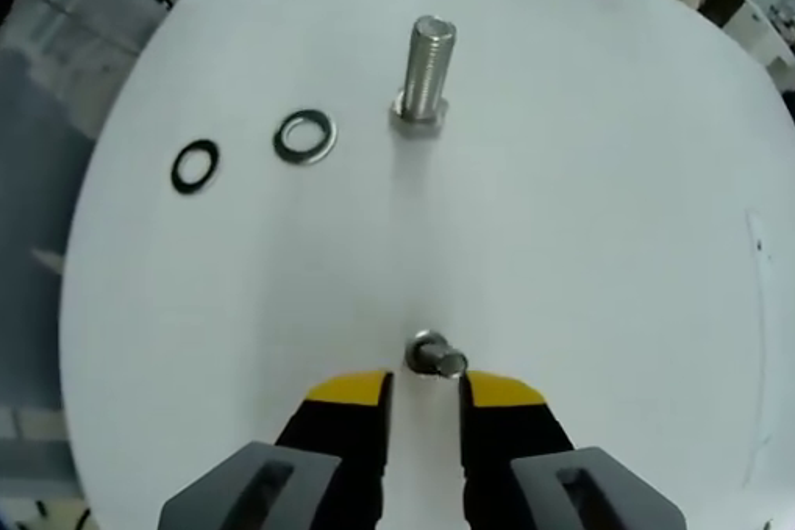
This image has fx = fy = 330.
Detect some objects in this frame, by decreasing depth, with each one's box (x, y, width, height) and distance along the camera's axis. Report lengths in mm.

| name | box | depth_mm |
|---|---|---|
| black rubber ring | [273, 109, 63, 55] | 174 |
| silver metal bolt | [390, 16, 66, 122] | 162 |
| black rubber ring | [170, 139, 49, 56] | 154 |

